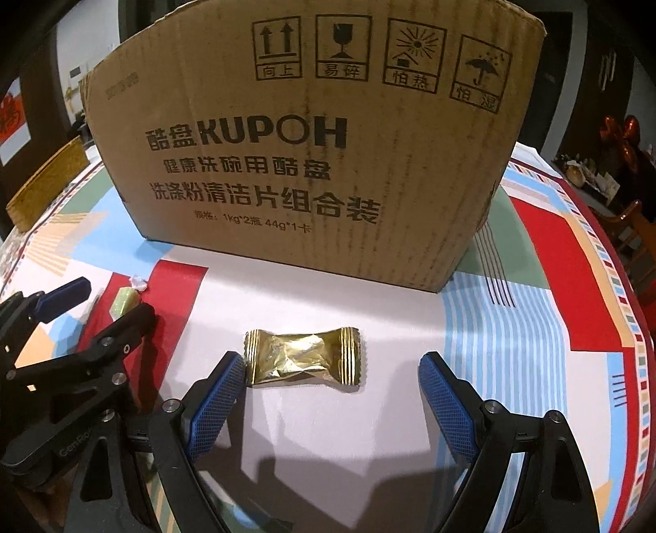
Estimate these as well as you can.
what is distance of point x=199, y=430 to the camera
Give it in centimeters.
6.4

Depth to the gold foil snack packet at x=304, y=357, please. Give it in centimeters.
11.2

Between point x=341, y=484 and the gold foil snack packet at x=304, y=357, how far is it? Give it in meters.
0.062

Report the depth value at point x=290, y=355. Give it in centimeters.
11.3

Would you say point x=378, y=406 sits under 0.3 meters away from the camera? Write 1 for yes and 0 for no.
1

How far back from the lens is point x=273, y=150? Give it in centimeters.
8.9

